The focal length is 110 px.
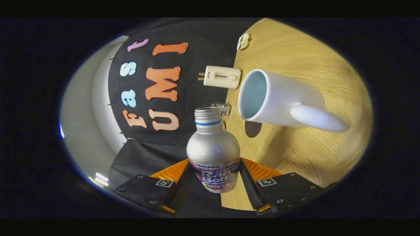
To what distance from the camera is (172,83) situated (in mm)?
737

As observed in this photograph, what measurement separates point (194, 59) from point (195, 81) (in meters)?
0.196

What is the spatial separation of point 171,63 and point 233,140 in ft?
2.615

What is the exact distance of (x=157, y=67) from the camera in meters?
0.630

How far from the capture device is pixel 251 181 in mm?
77

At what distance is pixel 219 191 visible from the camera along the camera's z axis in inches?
4.96

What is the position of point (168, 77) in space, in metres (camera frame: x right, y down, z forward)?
(-0.329, -0.387, 0.702)

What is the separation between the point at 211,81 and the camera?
431mm

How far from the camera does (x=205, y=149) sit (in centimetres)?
10.0

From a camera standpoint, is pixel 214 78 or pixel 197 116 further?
pixel 214 78

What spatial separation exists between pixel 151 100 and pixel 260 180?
3.195 feet

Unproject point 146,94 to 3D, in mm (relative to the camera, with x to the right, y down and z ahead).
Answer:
(-565, -279, 764)

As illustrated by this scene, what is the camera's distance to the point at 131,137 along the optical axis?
3.564 ft

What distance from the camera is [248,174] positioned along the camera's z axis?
91 mm

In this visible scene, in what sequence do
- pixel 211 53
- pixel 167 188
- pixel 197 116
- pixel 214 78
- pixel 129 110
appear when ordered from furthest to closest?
pixel 129 110
pixel 211 53
pixel 214 78
pixel 197 116
pixel 167 188

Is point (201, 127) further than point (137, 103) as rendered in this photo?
No

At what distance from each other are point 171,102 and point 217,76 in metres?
0.559
